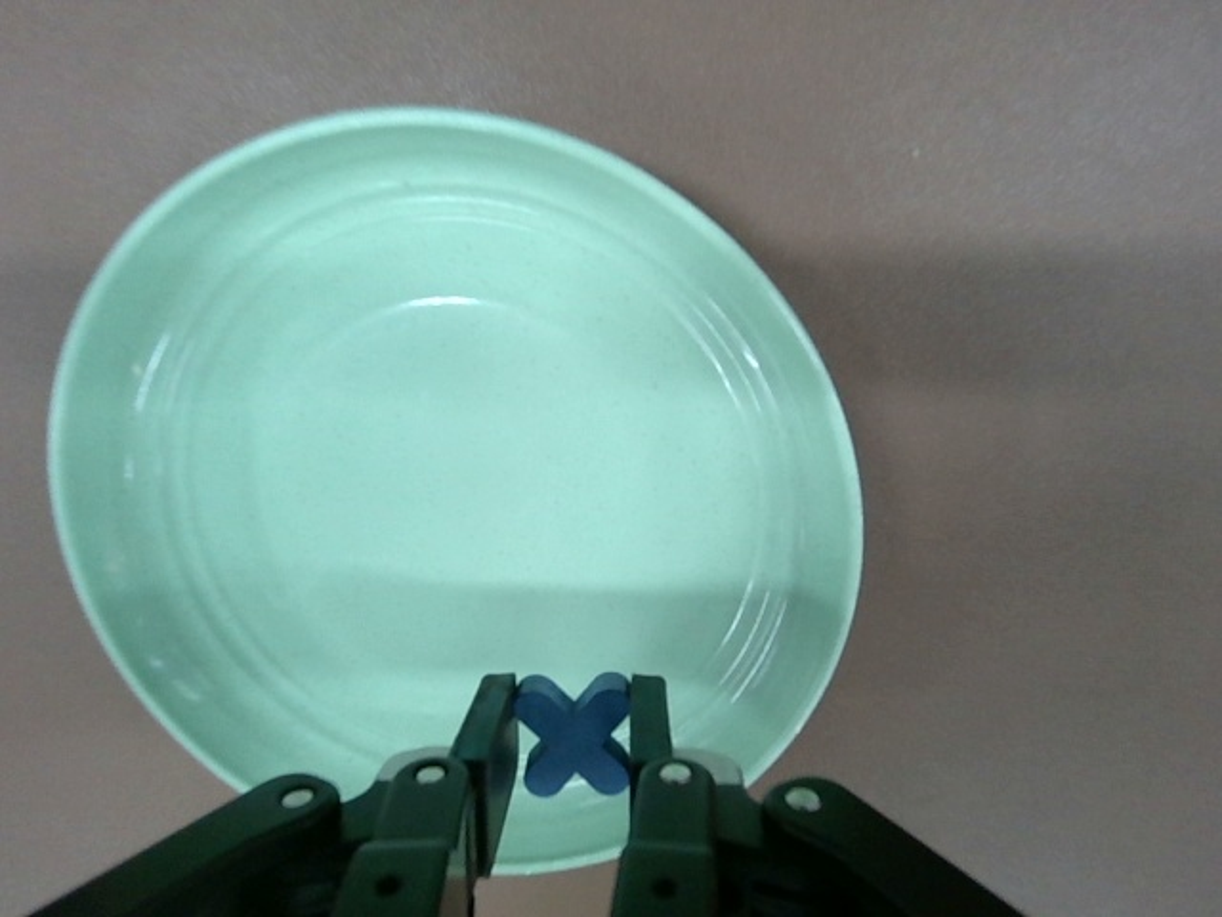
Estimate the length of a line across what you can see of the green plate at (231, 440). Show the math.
Physical span ~ 19.1 cm
Edges: (48, 463), (847, 436)
Span in the image = sqrt((847 - 48)**2 + (463 - 436)**2) = 799 px
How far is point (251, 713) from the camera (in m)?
0.21
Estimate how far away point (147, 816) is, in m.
0.25
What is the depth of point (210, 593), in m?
0.21
